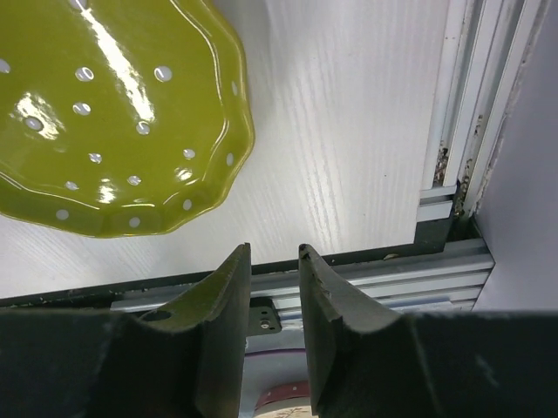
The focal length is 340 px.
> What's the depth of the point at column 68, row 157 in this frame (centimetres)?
About 20.1 centimeters.
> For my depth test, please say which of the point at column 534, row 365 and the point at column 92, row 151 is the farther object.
The point at column 92, row 151.
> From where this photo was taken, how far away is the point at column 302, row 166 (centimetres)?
About 22.3 centimeters.
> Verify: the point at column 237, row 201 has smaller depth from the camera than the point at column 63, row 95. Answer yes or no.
No.
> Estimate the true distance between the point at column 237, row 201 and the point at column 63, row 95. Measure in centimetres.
About 12.1 centimeters.
